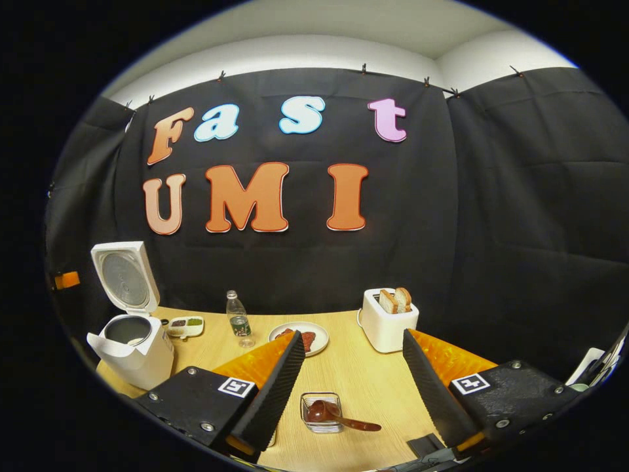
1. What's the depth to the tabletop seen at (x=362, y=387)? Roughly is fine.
About 37 cm
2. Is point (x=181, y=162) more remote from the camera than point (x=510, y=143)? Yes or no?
Yes
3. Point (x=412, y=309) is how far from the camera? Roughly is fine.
About 49 cm
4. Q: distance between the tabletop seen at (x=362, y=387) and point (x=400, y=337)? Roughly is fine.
About 19 cm
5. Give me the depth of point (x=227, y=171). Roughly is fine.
About 79 cm
